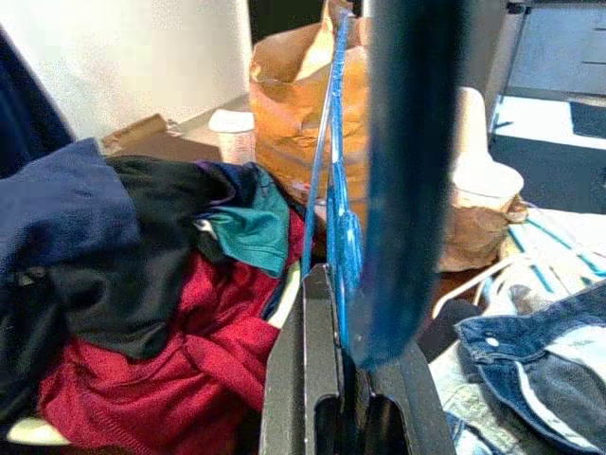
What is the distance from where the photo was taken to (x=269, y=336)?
297 mm

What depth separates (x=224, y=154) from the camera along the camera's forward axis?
2.145 ft

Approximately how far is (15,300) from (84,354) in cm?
5.4

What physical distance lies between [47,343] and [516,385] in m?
0.310

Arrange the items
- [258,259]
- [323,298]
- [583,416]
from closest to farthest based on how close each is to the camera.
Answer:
[323,298] → [583,416] → [258,259]

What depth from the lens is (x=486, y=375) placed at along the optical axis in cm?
25.7

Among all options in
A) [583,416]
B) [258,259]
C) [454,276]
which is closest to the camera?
[583,416]

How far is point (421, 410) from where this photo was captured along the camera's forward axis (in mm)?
65

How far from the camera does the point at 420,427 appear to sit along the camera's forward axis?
63mm

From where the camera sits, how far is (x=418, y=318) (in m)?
0.054

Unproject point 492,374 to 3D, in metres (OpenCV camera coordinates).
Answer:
(0.132, 0.106, 0.262)

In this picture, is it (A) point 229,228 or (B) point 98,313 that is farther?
(A) point 229,228

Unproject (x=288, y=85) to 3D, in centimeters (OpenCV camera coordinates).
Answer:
(-1.2, -12.1, 34.7)

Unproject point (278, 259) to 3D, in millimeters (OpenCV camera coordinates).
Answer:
(-19, 33, 330)

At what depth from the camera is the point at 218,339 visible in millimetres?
290

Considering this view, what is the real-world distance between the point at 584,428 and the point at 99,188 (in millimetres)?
332

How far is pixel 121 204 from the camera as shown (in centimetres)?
25.8

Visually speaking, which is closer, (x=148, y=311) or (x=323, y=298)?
(x=323, y=298)

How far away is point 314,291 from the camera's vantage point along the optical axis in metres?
0.087

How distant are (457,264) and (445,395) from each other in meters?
0.237

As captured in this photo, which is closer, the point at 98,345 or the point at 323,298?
the point at 323,298

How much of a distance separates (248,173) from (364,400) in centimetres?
33.4
